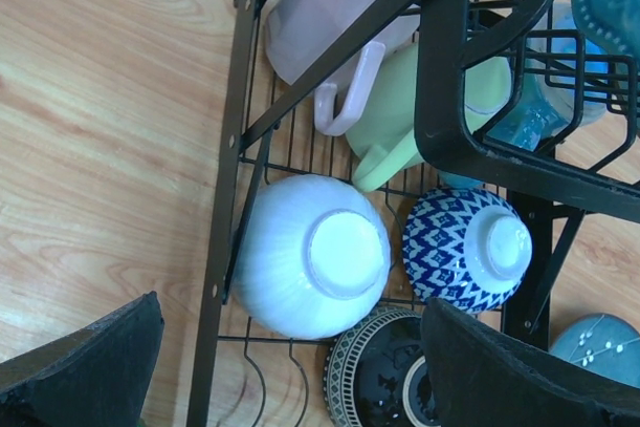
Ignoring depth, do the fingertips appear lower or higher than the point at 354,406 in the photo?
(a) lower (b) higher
(b)
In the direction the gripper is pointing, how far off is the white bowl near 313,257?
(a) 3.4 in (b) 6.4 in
(a)
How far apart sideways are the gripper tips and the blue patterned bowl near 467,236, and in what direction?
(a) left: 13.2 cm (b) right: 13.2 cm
(b)
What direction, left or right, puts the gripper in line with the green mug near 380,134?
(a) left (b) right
(b)
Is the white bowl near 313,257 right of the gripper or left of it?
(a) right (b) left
(a)
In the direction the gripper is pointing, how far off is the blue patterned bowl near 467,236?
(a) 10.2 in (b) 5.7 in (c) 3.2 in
(b)
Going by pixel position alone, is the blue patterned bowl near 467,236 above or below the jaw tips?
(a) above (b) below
(a)
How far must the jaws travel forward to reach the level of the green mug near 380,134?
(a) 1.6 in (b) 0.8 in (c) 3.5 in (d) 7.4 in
(d)
